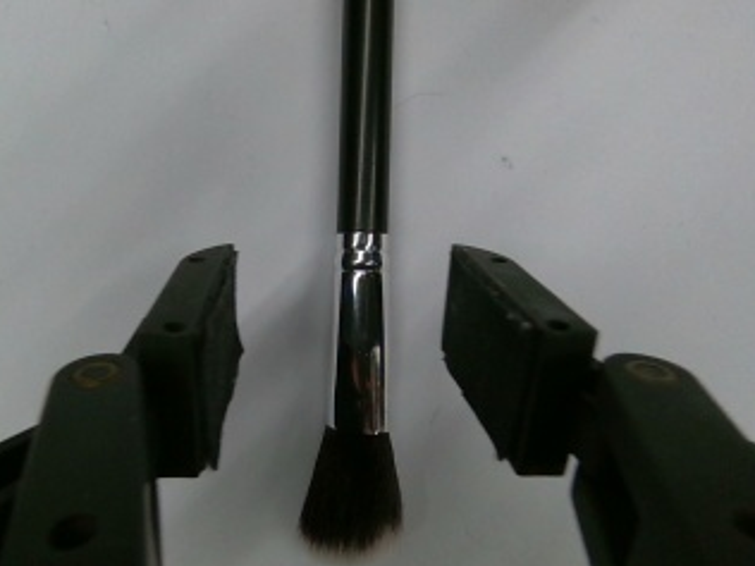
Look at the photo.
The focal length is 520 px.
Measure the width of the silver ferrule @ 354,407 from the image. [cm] about 1.1 cm
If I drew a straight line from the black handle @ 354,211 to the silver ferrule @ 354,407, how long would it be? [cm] about 4.4 cm
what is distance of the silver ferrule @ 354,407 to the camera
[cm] about 11.8 cm
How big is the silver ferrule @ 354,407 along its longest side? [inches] about 1.8 in
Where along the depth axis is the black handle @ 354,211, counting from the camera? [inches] about 4.6 in
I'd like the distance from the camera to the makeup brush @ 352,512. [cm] about 12.0 cm
